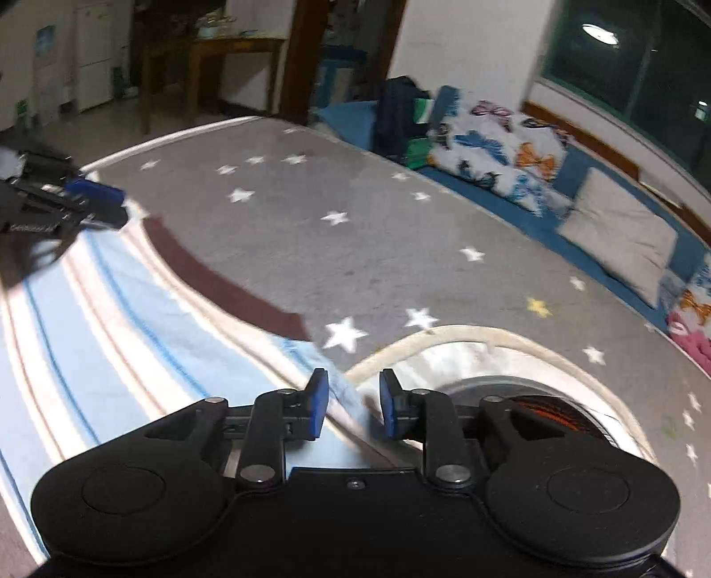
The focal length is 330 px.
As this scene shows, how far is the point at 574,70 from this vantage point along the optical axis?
59.32 inches

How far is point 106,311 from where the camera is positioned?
0.19m

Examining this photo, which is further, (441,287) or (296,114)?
(296,114)

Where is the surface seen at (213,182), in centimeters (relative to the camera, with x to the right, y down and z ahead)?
(-17.7, -14.1, 36.3)

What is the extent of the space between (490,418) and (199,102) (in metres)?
3.34

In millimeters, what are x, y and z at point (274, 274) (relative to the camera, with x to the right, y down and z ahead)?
(-68, -19, 266)

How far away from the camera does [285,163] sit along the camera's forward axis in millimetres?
445

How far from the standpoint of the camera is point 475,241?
1.303 ft

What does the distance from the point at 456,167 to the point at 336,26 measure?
9.027 ft

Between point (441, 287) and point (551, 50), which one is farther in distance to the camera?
point (551, 50)

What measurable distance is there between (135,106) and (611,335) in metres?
4.35

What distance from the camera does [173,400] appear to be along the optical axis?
16.0cm

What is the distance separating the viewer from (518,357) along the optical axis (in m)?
0.26

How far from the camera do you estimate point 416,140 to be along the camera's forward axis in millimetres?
1241

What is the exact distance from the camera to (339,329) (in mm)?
239

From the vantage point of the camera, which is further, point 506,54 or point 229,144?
point 506,54

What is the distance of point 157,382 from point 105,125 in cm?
355.1

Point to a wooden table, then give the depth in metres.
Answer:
(231, 48), 1.578 metres
